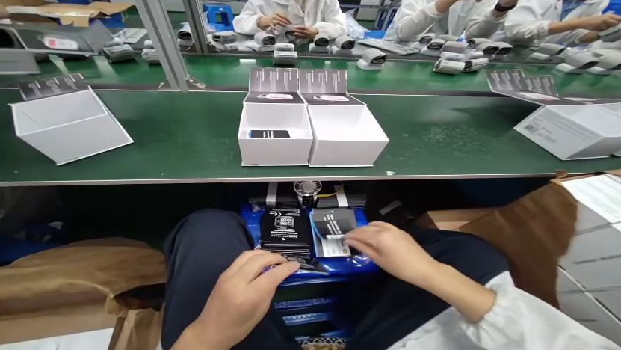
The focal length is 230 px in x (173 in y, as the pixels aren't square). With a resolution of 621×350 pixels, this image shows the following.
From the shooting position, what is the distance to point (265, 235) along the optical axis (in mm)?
447

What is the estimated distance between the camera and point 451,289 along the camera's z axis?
32.5 centimetres

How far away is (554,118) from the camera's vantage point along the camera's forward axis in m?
0.520

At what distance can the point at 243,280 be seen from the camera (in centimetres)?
27.5

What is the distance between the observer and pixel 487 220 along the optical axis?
0.568 meters

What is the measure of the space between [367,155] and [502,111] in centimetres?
59.2

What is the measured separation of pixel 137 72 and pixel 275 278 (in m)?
0.855

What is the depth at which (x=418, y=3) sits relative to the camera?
37.43 inches

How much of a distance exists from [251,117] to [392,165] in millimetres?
294

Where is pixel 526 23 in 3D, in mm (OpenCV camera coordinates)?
(1032, -958, 1071)

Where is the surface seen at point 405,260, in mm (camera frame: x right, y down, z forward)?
(124, 144, 342)

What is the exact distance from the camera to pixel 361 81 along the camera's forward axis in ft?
2.588

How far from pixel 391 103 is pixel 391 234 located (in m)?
1.221

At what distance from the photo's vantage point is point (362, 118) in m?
0.407

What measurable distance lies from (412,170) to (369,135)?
139mm

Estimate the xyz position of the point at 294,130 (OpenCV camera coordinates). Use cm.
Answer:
(-3.2, -12.2, 46.4)

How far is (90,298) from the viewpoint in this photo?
375 mm

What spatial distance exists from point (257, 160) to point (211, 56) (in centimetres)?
68.5
